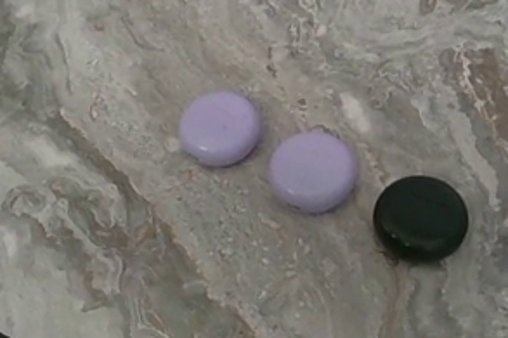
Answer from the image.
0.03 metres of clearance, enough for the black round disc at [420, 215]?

no

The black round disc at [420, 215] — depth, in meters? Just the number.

0.356

